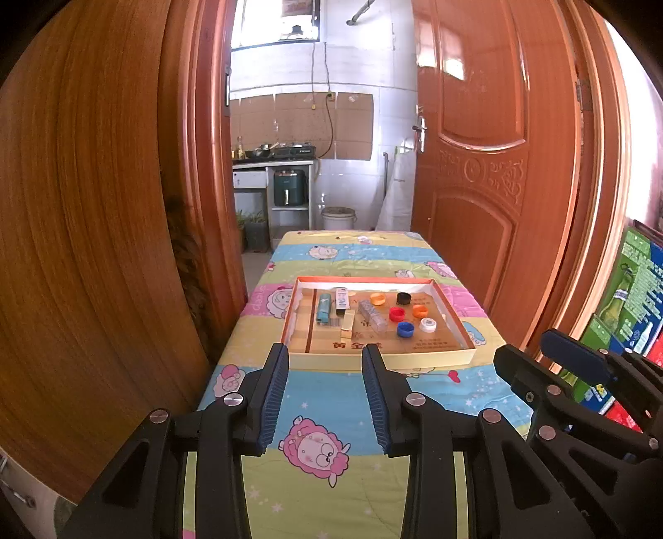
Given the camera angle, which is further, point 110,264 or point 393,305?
point 393,305

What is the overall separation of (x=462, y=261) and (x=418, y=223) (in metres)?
0.375

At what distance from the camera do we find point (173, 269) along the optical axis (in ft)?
0.918

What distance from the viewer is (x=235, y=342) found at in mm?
407

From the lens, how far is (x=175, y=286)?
0.937 feet

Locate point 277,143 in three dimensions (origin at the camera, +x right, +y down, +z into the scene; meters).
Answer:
(-0.448, -1.272, 2.048)

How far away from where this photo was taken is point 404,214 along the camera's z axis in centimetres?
171.7

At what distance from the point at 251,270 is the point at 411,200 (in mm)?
1262

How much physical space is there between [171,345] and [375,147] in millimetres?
2373

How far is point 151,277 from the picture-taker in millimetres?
234

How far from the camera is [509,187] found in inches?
24.67

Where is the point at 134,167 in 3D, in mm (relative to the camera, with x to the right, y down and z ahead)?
(-196, -117, 184)

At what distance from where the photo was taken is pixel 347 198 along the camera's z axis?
232.3 centimetres

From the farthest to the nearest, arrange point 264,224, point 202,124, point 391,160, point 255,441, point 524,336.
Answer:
point 391,160, point 264,224, point 524,336, point 202,124, point 255,441

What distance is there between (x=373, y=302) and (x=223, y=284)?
0.288 m

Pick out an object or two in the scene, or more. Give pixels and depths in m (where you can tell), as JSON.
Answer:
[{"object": "white-blue small box", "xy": [341, 298], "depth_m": 0.504}, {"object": "gold box", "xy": [347, 328], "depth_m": 0.410}, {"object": "wooden panel", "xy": [83, 248]}, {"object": "open door", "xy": [489, 186], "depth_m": 0.716}, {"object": "shallow cardboard box lid", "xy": [431, 360], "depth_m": 0.347}, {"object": "clear plastic case", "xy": [372, 317]}]

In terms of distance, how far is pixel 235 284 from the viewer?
1.559 ft

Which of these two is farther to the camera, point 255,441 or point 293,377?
point 293,377
